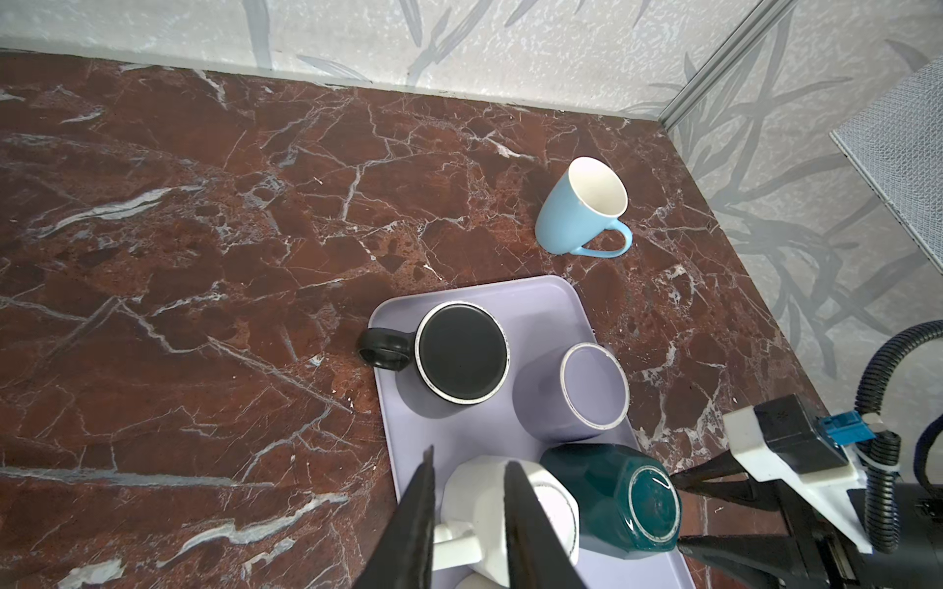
- Would pulling the teal handle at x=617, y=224 to the right bring it closer to the centre of the photo?
= no
- If the gripper visits the light blue mug and then comes home, is the homeward part of the trip rightward as seen from the wrist camera?
= no
- Which direction, left or right, in the camera's frame, would you tell someone to slide the gripper so it sits level with the light blue mug side to side?
= right
- If a right-to-left scan line sweeps across the photo, does it pass the gripper before or after the teal handle?
= after
